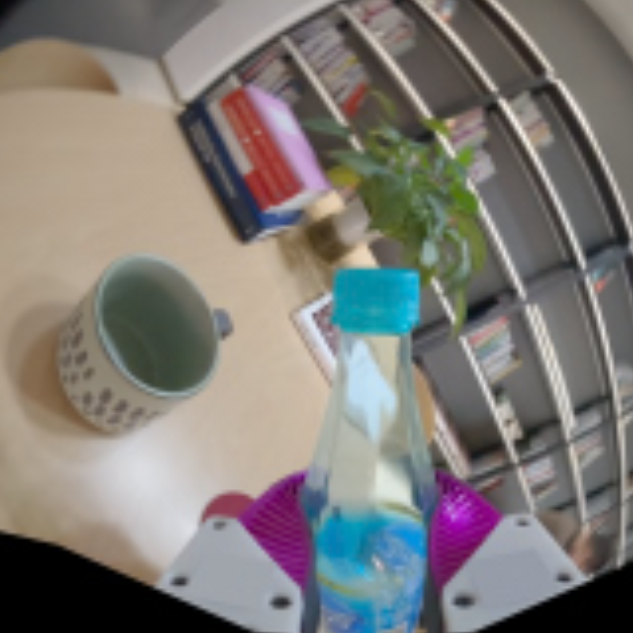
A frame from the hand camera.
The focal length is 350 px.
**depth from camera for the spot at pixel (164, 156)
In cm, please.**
40.1 cm or so.

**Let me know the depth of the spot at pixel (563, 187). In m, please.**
Estimated at 1.605 m.

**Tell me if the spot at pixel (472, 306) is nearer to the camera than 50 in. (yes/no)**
no

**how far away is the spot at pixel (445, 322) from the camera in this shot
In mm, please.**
Depth: 2114 mm.

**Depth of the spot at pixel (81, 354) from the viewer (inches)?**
The camera is 6.4 in from the spot at pixel (81, 354).

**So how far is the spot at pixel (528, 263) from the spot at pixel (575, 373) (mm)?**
roughly 896 mm

